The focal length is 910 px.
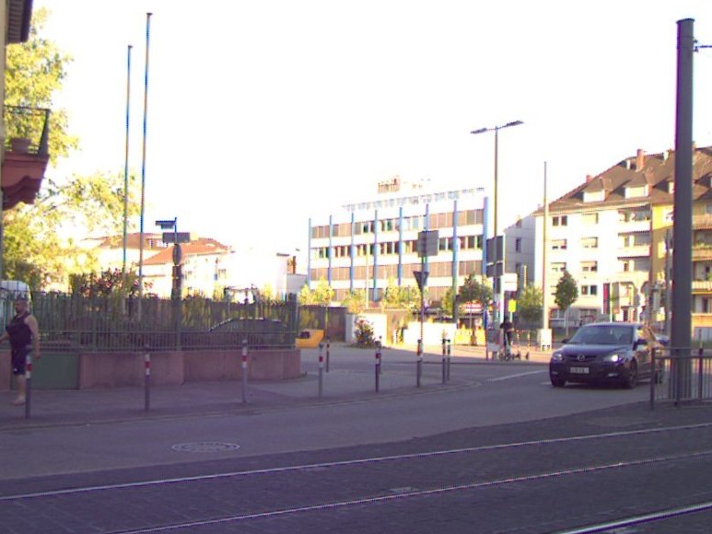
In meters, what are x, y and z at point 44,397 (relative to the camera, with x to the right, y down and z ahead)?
(-4.94, 1.98, 13.79)

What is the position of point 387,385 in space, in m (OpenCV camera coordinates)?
(0.58, 2.33, 18.57)

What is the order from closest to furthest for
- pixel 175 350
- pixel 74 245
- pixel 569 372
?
1. pixel 175 350
2. pixel 569 372
3. pixel 74 245

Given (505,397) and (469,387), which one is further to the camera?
(469,387)

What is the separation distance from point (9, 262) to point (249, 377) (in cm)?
4297

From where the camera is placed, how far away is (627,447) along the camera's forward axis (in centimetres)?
1039

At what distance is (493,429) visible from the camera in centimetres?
1127

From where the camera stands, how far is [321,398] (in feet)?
52.2

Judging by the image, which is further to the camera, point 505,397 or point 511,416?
point 505,397

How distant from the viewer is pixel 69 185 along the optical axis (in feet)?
193

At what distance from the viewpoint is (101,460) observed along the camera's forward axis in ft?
27.9

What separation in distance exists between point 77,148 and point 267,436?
56642mm

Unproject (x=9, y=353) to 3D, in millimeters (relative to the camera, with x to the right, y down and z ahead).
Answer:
(-5527, 1304, 13852)

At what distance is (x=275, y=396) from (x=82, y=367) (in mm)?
3714

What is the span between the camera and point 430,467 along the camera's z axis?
333 inches

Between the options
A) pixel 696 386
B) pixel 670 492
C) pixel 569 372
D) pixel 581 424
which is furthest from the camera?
pixel 569 372

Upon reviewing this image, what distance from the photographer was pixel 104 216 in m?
62.3

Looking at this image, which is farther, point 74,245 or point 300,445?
point 74,245

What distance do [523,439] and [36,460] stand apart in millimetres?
5404

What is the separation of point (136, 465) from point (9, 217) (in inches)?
2135

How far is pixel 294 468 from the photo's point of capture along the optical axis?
8223 millimetres

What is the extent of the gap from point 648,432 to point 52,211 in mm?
52427

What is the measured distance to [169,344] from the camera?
1769cm
